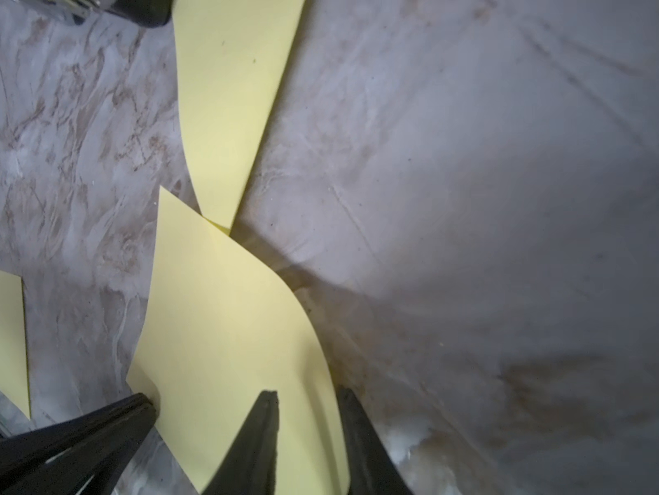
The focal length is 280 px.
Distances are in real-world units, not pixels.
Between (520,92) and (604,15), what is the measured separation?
0.073 feet

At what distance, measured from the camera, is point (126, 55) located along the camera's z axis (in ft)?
0.54

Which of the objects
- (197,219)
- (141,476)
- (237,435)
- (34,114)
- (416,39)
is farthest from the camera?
(34,114)

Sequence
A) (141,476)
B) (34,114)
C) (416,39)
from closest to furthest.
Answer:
(416,39)
(141,476)
(34,114)

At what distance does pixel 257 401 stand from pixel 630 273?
108mm

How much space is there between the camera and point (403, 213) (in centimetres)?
10.1

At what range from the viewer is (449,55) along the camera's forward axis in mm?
92

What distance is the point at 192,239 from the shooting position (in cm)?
14.3

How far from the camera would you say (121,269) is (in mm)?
181

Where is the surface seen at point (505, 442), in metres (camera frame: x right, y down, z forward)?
(0.055, 0.058, 0.093)

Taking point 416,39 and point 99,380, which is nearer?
point 416,39

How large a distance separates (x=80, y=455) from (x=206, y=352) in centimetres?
8.4

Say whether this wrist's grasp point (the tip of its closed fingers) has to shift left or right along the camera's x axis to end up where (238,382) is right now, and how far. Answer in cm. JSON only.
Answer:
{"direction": "left", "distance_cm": 3.9}

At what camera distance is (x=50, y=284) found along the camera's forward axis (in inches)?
9.13

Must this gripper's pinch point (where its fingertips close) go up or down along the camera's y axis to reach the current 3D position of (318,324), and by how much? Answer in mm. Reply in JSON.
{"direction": "up", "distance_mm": 20}

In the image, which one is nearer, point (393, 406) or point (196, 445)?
point (393, 406)

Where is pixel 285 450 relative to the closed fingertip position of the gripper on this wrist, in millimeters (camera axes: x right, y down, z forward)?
(-13, 35, 29)

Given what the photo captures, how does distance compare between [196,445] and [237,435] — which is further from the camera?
[196,445]

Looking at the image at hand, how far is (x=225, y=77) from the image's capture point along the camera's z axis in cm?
11.7

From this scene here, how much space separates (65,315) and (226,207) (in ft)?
0.72

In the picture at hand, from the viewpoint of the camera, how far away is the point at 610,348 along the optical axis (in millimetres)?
81

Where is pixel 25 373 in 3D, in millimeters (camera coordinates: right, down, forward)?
(-327, 126, 272)

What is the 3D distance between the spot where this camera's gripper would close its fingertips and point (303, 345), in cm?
2.5

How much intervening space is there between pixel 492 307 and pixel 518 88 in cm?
6.2

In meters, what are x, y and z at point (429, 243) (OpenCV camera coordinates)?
(0.034, -0.001, 0.098)

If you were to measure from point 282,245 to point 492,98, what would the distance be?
0.09 m

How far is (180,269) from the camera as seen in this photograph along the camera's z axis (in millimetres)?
149
